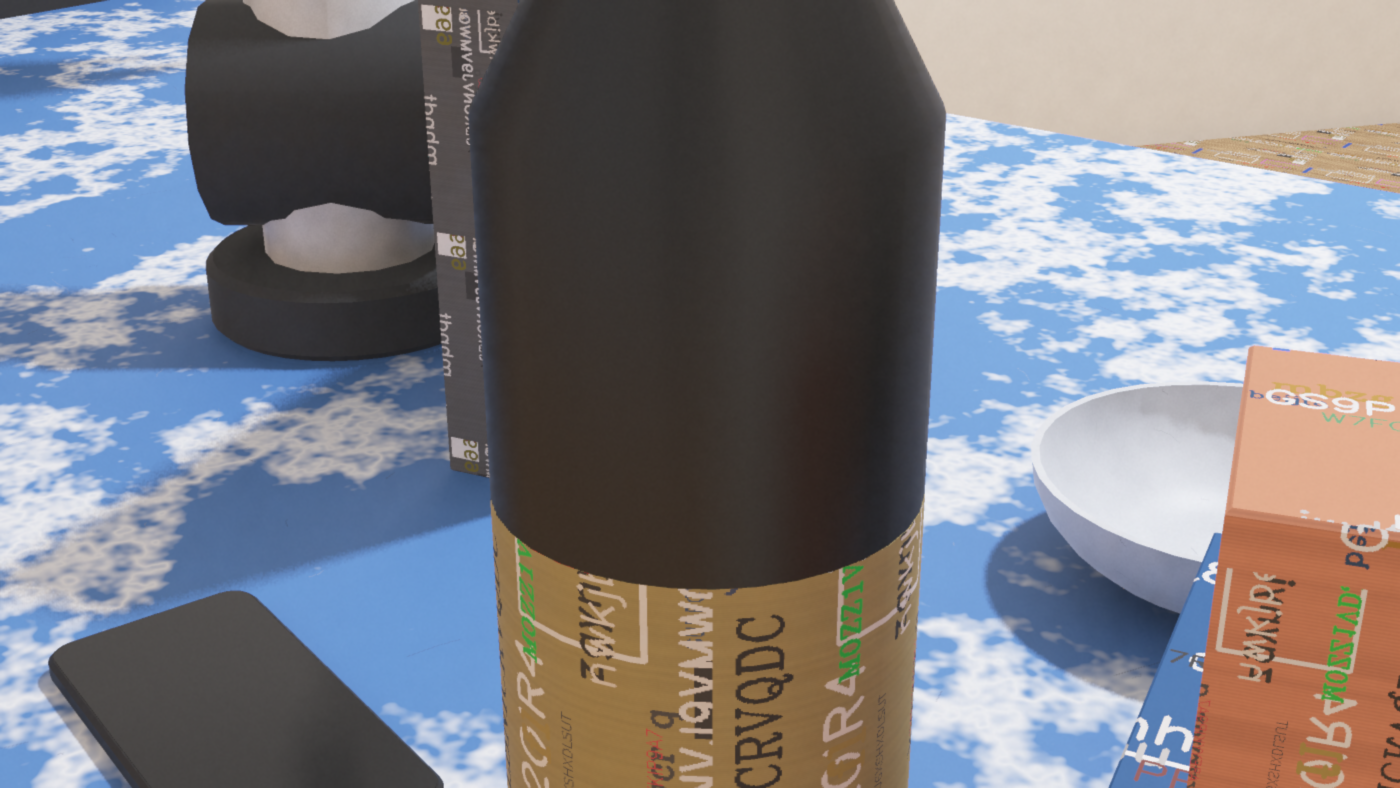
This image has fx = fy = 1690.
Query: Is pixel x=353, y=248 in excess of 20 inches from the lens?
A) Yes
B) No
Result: A
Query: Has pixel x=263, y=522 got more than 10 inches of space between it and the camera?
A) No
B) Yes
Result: B
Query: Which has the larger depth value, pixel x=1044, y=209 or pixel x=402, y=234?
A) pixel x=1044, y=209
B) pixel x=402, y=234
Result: A
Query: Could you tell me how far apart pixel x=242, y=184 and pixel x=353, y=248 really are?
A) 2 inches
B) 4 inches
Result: A
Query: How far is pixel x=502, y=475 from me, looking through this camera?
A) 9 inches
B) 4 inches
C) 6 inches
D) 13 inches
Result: D
